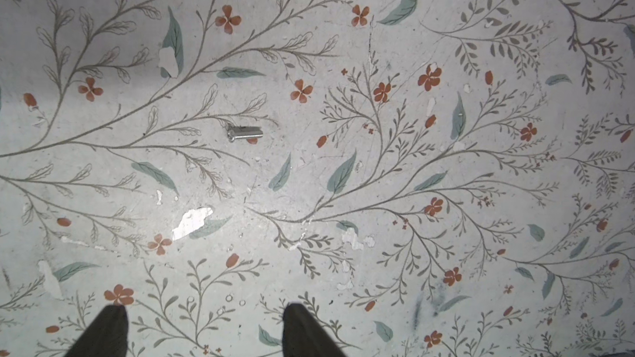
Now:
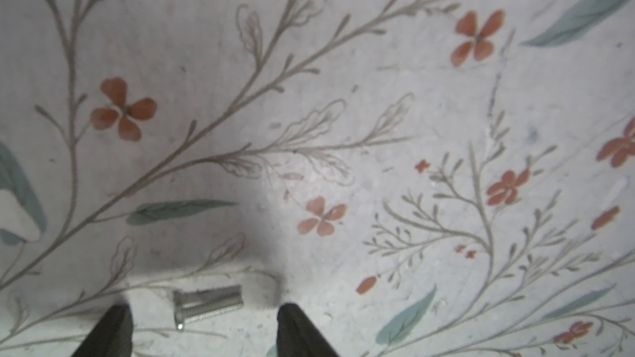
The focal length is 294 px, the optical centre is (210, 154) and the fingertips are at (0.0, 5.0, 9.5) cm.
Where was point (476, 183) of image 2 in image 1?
[368, 87]
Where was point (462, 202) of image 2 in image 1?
[363, 96]
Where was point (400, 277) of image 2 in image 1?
[338, 140]
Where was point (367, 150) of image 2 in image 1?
[321, 58]
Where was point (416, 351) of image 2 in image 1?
[349, 202]
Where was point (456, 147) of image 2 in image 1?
[357, 65]
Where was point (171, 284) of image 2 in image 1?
[228, 118]
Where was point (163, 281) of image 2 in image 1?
[225, 116]
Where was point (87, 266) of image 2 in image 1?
[193, 98]
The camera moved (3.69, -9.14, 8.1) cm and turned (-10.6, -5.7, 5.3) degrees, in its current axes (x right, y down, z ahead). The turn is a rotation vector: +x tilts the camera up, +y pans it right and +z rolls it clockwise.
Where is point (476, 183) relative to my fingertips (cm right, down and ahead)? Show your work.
In image 1: (368, 87)
Lens distortion: small
Without the rotation = (368, 87) rotated by (10.6, 5.7, -5.3) degrees = (410, 2)
Disparity in y = 2 − 183 = -181 px
Pixels from centre = 2 − 154 = -152 px
Depth = (focal length × move down − pixels from centre × move ahead) / disparity = (294 × (-9.14) − (-152) × 8.1) / (-181) = (-2687.16 − (-1231.2)) / (-181) = -1455.96 / (-181) = 8.0 cm
Right of the camera = (x − centre x) × depth / focal length = (476 − 210) × 8.0 / 294 = 7.2 cm
Down from the camera = (y − centre y) × depth / focal length = (183 − 154) × 8.0 / 294 = 0.8 cm
Offset = (right, down, depth) − fingertips = (7.2, 0.8, 8.0) − (0.0, 5.0, 9.5) = (7.2, -4.2, -1.5) cm
If I closed now, would that point be between the fingertips? no
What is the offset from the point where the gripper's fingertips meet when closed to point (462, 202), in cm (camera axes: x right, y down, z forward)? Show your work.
In image 1: (363, 96)
Lens distortion: small
Without the rotation = (363, 96) rotated by (10.6, 5.7, -5.3) degrees = (404, 13)
Disparity in y = 13 − 202 = -189 px
Pixels from centre = 13 − 154 = -141 px
Depth = (focal length × move down − pixels from centre × move ahead) / disparity = (294 × (-9.14) − (-141) × 8.1) / (-189) = (-2687.16 − (-1142.1)) / (-189) = -1545.06 / (-189) = 8.2 cm
Right of the camera = (x − centre x) × depth / focal length = (462 − 210) × 8.2 / 294 = 7.0 cm
Down from the camera = (y − centre y) × depth / focal length = (202 − 154) × 8.2 / 294 = 1.3 cm
Offset = (right, down, depth) − fingertips = (7.0, 1.3, 8.2) − (0.0, 5.0, 9.5) = (7.0, -3.7, -1.3) cm
If I closed now, would that point be between the fingertips? no
